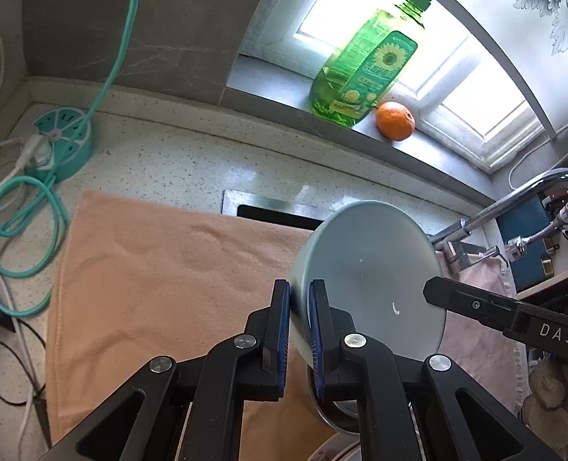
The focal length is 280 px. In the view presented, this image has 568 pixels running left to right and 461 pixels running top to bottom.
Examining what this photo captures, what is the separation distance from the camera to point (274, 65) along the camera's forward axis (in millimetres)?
411

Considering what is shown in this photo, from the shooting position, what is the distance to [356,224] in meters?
0.150

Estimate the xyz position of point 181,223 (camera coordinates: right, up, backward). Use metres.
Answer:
(-0.113, 0.006, -0.288)

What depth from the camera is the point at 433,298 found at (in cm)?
15.1

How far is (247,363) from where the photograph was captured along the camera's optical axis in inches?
2.92

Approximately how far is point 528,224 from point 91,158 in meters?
1.004

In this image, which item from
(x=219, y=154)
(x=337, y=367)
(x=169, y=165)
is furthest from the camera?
(x=219, y=154)

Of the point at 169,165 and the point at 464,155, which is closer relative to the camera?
the point at 169,165

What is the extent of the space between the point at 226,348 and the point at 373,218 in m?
0.112

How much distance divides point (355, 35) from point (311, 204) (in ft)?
0.889

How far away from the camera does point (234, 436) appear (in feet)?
0.158

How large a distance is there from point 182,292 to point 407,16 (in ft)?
1.367

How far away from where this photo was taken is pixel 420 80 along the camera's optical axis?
0.460m

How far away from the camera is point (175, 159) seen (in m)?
0.357

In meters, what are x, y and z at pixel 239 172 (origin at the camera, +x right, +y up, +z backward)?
(-0.066, 0.085, -0.394)

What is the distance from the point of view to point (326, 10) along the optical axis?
34.5cm

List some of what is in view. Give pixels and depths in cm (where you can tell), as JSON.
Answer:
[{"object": "bowl", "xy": [372, 272], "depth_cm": 16.3}, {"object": "socket hub", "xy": [61, 143]}, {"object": "towel", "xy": [162, 277], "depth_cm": 25.3}]

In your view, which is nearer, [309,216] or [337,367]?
[337,367]
